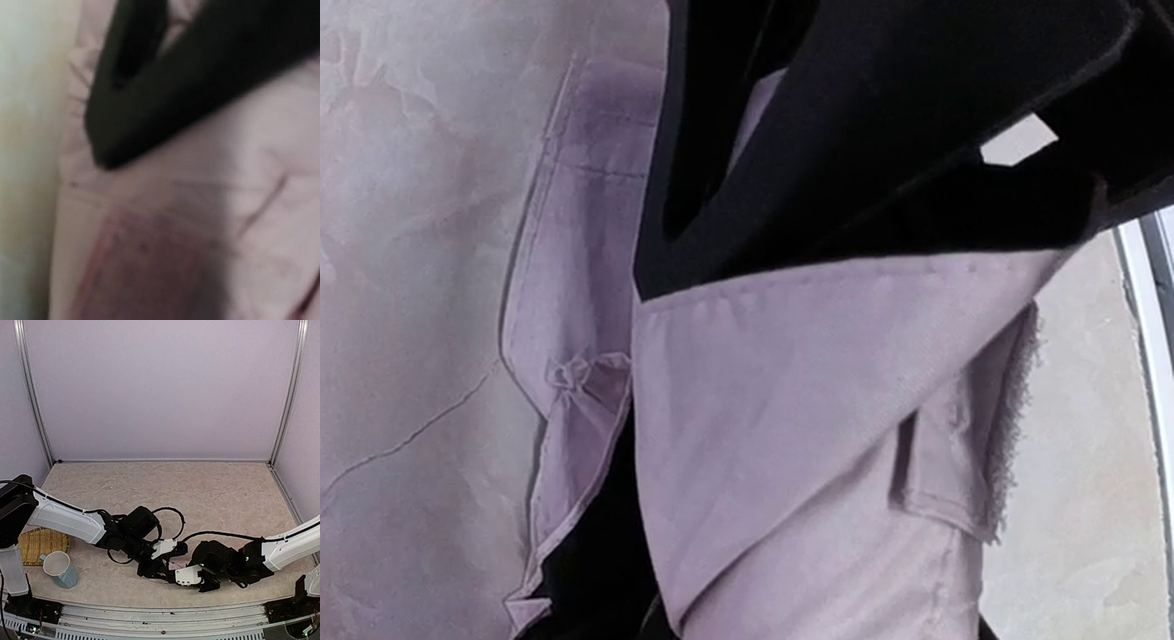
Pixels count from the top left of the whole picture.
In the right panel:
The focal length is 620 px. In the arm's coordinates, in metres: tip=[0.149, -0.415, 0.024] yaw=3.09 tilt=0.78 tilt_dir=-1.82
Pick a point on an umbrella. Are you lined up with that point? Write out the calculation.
Umbrella: pixel (820, 459)
Spot straight below the gripper: (811, 608)
Gap right in the picture ≈ -0.006 m
Gap up in the picture ≈ 0.024 m
Picture right, in the arm's axes = (cos(yaw), sin(yaw)) = (cos(3.09), sin(3.09)) = (-0.999, 0.052)
Picture up, in the arm's axes = (-sin(yaw), cos(yaw)) = (-0.052, -0.999)
Move = gap right · picture right + gap up · picture up = -0.006 · (-0.999, 0.052) + 0.024 · (-0.052, -0.999) = (0.005, -0.024) m
Goal = tip + move = (0.149, -0.415) + (0.005, -0.024) = (0.154, -0.439) m
Length of the move = √(0.005² + (-0.024)²) = 0.025 m
Lined up (within 0.02 m)? 0.025 ≥ 0.02, so no
